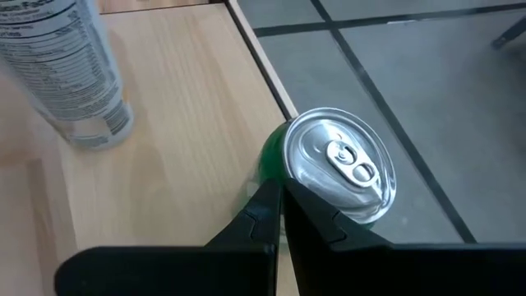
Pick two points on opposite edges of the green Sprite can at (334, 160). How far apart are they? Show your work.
Physical size ≈ 6.1 cm
Edge pixels: (271, 134), (395, 185)
Apparent size = √((395 - 271)² + (185 - 134)²) = 134 px
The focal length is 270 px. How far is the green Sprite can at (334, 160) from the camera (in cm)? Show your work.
Distance = focal length × physical size / apparent size = 270 × 6.1 / 134 = 12.3 cm
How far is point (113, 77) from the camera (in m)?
0.172
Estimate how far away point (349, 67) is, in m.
1.574
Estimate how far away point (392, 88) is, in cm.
157.5
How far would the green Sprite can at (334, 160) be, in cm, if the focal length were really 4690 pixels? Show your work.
Distance = focal length × physical size / apparent size = 4690 × 6.1 / 134 = 213.5 cm
